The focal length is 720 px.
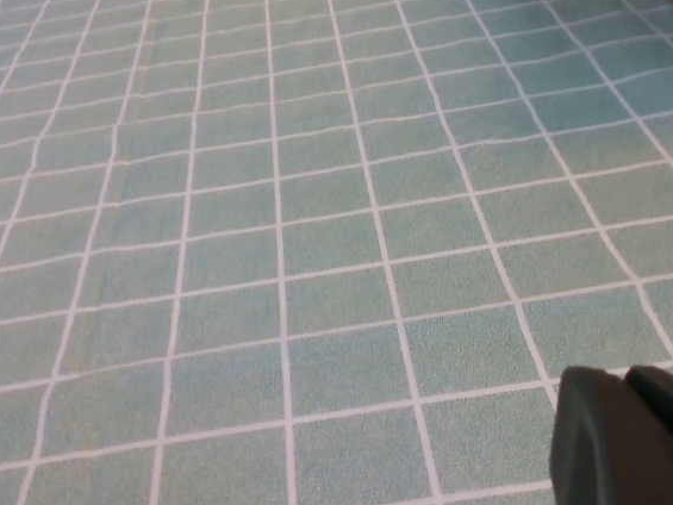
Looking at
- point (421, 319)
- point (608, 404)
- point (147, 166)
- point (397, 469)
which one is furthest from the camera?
point (147, 166)

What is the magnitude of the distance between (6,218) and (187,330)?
14.7cm

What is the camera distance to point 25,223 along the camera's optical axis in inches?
14.96

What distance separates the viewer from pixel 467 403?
0.257 m

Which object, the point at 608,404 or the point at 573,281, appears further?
the point at 573,281

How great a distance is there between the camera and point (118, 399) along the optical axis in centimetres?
28.2

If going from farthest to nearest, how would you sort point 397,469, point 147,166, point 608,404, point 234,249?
1. point 147,166
2. point 234,249
3. point 397,469
4. point 608,404

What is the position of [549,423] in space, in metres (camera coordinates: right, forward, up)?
(0.073, 0.247, -0.059)

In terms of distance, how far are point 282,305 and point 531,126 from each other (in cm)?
17.0

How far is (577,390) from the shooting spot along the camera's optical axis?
102 mm

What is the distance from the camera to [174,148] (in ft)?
1.361

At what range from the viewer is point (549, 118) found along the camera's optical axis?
1.261 feet

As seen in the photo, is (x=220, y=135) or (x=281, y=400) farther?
(x=220, y=135)

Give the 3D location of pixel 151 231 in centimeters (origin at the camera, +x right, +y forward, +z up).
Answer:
(-9.2, 36.0, 1.0)

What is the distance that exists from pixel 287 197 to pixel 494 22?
207 millimetres

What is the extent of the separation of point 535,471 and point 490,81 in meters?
0.254

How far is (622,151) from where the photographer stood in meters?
0.354

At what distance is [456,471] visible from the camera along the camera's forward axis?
238mm

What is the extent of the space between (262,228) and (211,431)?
117mm

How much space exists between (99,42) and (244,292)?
307mm

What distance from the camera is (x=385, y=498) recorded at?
23.4 cm

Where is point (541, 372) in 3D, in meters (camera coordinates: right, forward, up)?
(0.075, 0.263, -0.044)

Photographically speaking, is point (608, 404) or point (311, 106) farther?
point (311, 106)
